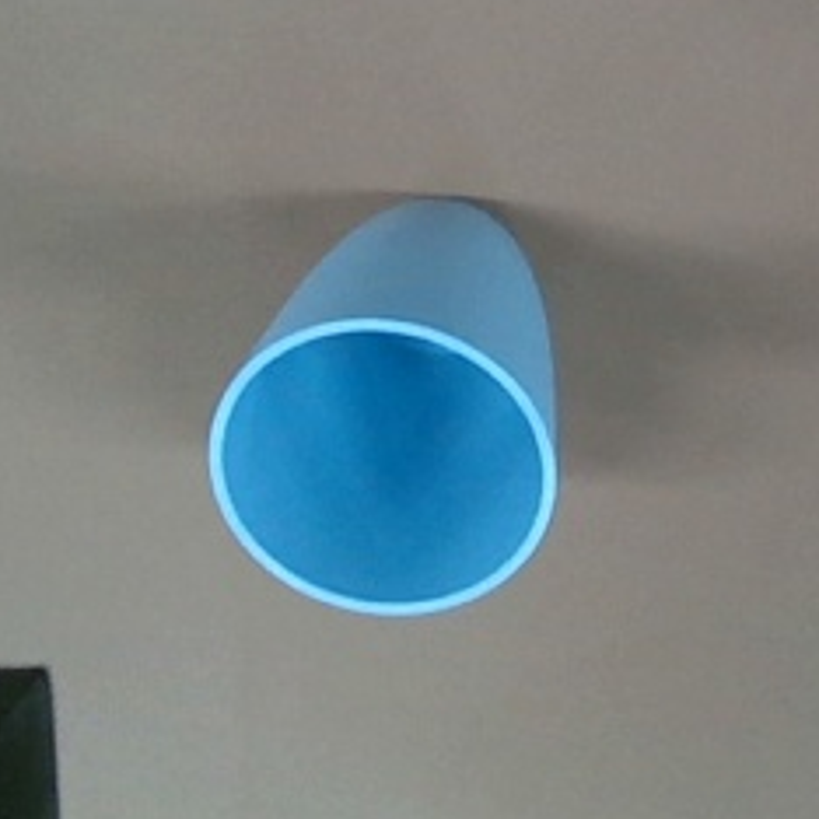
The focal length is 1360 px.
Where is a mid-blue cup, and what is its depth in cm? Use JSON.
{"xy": [386, 418], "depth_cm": 38.3}
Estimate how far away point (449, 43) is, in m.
0.37
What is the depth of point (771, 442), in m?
0.42
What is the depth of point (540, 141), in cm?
38.2
